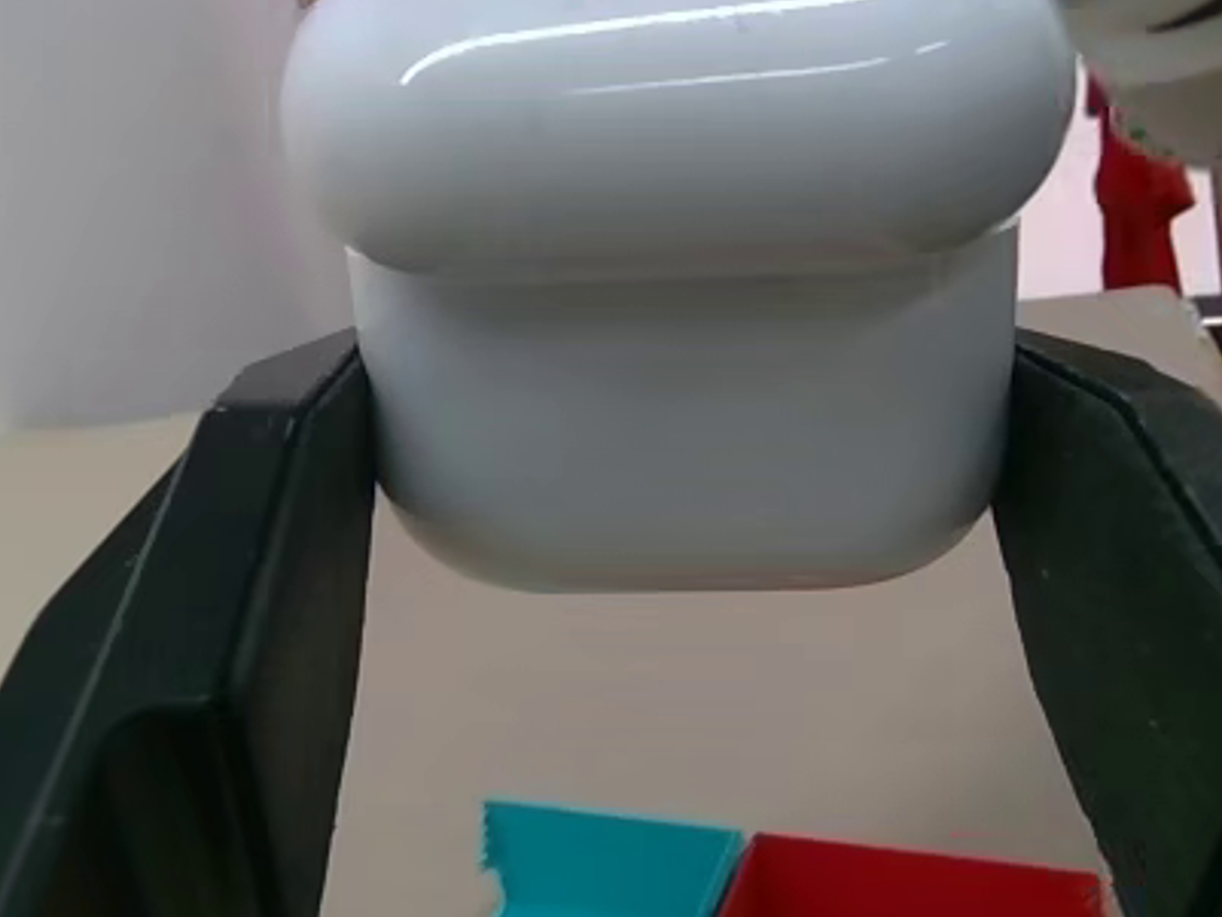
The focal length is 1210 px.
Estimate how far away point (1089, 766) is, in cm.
7.8
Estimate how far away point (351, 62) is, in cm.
7.7
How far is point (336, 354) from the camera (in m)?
0.093
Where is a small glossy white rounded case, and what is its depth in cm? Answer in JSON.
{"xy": [668, 257], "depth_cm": 7.9}
